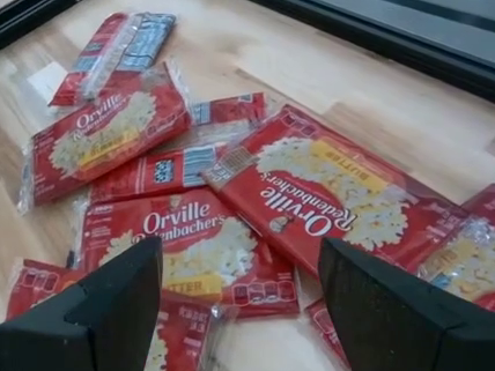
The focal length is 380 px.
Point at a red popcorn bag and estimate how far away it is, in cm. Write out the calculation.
Location: (312, 188)
Endpoints: (234, 147), (420, 261)
Apparent size = sqrt((420 - 234)^2 + (261 - 147)^2) = 218 px
True size ≈ 16.4 cm
Distance = focal length * true size / apparent size = 380 * 16.4 / 218 = 28.6 cm
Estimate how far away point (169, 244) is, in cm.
28.4
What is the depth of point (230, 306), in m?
0.25
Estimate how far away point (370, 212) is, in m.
0.26
